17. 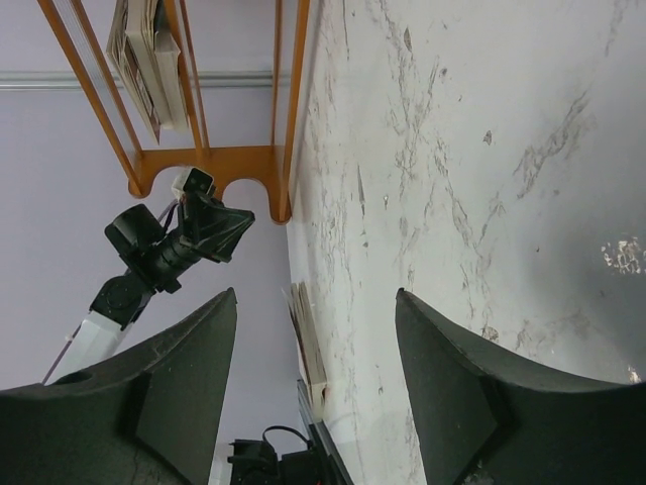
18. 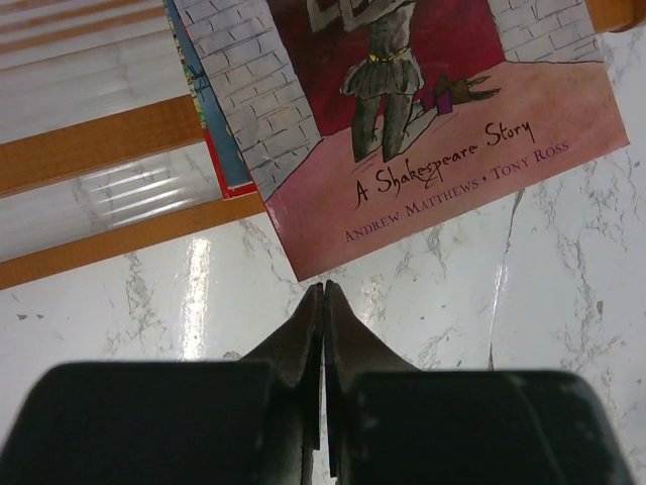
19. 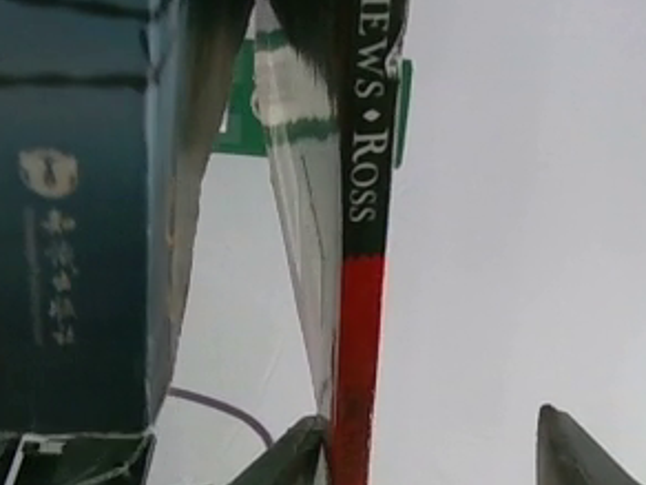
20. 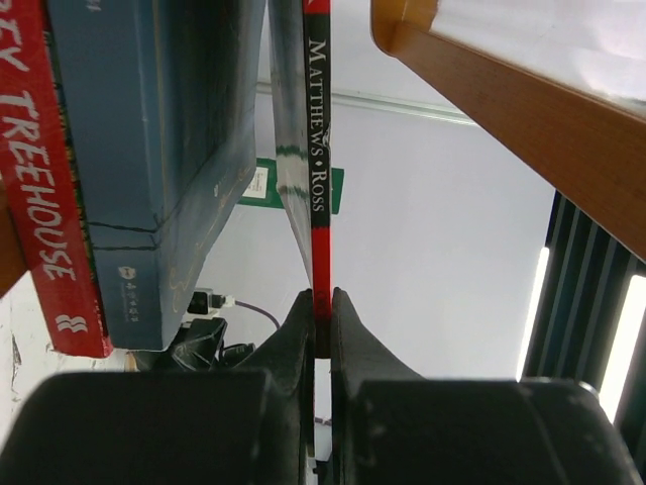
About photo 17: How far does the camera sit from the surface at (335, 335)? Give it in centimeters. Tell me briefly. 48.3 centimeters or so.
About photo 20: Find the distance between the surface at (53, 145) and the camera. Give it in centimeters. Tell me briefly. Approximately 8.2 centimeters.
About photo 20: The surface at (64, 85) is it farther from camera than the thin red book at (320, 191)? Nope
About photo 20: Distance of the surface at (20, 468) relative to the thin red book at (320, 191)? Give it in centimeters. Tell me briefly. Just about 7.7 centimeters.
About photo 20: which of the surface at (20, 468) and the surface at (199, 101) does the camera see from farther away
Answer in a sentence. My answer is the surface at (199, 101).
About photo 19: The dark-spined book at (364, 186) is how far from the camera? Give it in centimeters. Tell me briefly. About 8.9 centimeters.
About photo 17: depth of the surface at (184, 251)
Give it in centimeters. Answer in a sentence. It's roughly 54.9 centimeters from the lens.
